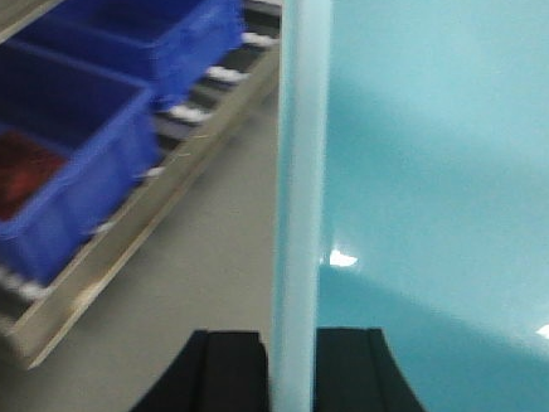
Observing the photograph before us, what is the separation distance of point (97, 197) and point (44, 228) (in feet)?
0.38

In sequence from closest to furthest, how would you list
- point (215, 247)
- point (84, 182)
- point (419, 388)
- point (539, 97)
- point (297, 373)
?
point (297, 373)
point (539, 97)
point (419, 388)
point (84, 182)
point (215, 247)

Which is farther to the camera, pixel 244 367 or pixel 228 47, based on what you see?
pixel 228 47

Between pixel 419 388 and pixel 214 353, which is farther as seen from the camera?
pixel 419 388

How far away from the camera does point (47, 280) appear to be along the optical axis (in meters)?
1.05

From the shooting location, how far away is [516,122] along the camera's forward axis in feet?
0.61

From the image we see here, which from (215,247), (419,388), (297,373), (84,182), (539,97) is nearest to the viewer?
(297,373)

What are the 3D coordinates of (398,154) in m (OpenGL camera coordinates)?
(0.040, 0.017, -0.199)

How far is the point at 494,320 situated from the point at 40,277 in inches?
37.35

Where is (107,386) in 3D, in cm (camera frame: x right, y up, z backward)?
(-28.4, -30.6, -107.3)

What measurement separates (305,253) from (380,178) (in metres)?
0.11

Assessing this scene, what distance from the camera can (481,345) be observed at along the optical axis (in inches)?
8.49

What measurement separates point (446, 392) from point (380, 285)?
41 millimetres

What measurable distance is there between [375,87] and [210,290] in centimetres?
99.6

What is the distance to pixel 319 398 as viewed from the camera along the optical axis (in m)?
0.09

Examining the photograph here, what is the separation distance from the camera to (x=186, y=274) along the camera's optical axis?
3.871ft

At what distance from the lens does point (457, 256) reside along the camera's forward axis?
20.5cm

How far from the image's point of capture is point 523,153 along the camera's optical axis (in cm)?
18.9

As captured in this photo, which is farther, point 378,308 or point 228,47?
point 228,47

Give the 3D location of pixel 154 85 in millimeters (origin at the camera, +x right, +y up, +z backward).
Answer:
(-241, 242, -1238)

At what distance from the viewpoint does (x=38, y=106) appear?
4.003 feet

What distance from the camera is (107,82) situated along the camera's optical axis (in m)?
1.13

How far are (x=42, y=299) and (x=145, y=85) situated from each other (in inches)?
16.09
